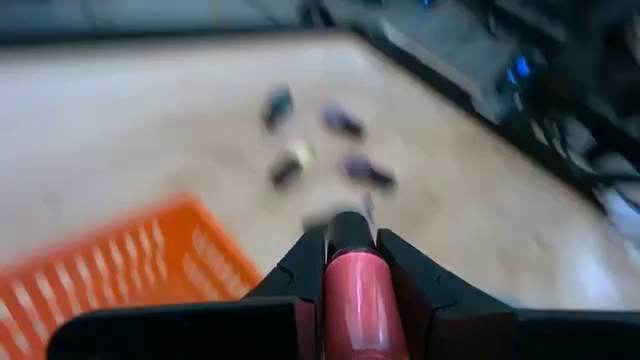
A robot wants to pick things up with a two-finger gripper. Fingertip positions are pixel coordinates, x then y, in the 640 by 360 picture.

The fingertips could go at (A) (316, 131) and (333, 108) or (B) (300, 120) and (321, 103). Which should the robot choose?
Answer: A

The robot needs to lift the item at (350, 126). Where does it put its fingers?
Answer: [[315, 112], [367, 140]]

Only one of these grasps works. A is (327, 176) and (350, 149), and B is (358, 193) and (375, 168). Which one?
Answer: B

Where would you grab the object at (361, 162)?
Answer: [[373, 200], [378, 166]]

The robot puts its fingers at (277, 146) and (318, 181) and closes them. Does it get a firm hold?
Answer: Yes

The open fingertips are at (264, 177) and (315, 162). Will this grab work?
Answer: No

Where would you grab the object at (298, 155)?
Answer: [[273, 155], [306, 181]]

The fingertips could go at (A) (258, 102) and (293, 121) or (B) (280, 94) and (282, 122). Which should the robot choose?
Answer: A

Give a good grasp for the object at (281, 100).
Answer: [[260, 100], [295, 119]]

